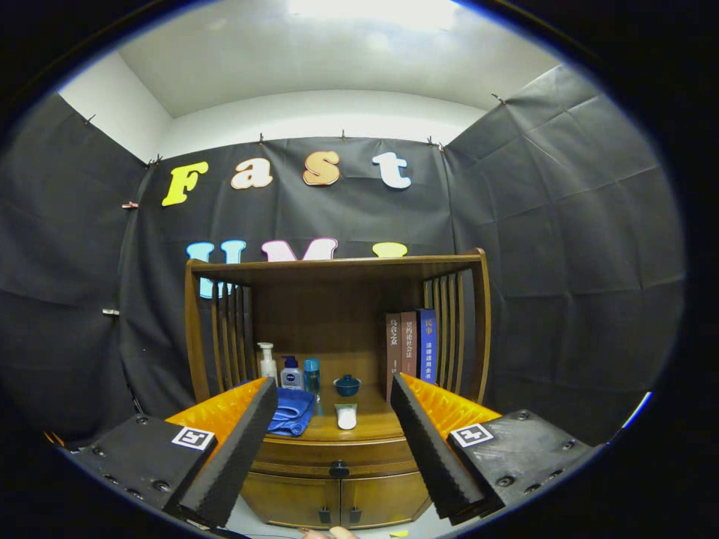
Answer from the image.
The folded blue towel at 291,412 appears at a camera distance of 384 mm.
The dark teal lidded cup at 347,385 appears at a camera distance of 564 mm.
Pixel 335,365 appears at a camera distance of 682 mm.
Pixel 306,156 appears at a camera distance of 1333 mm.
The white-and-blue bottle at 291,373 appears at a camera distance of 564 mm.
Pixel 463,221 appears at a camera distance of 1249 mm.
